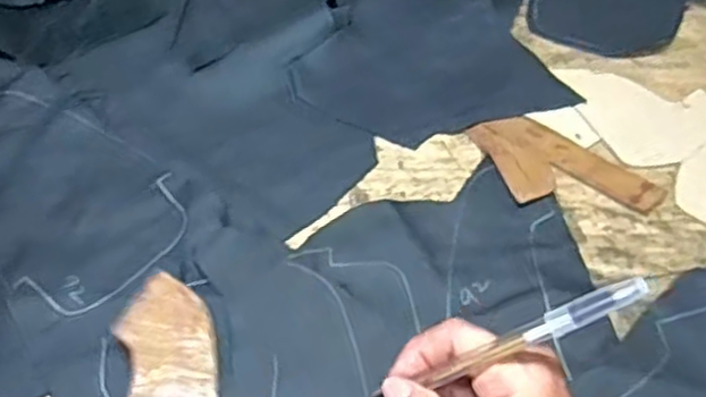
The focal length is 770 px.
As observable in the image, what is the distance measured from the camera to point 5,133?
18.79 inches

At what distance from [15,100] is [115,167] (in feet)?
0.28

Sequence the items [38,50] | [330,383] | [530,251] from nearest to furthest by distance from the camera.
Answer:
[330,383], [530,251], [38,50]

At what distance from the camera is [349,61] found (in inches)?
20.54

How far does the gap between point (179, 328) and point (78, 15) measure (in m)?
0.25

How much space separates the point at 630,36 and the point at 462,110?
14.3 centimetres

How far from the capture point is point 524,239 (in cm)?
45.2

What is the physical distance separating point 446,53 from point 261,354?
0.24m

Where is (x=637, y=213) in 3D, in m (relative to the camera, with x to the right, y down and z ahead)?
(0.167, 0.008, 0.467)

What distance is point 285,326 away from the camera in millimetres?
418

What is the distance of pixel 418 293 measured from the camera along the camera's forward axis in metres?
0.43

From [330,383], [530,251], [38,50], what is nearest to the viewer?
[330,383]

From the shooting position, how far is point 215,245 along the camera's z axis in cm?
44.3

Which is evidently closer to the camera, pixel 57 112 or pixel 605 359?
pixel 605 359

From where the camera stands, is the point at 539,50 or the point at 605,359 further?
the point at 539,50

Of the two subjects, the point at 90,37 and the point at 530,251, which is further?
the point at 90,37

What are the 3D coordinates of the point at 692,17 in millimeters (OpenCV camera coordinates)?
(243, -131, 561)

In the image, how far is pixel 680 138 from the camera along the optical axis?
50.0 centimetres

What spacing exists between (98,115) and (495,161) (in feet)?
0.84

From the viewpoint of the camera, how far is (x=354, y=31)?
1.746ft

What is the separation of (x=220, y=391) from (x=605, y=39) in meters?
0.36

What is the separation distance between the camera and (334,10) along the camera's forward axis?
0.54m

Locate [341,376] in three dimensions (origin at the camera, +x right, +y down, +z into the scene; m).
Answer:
(-0.007, 0.091, 0.404)
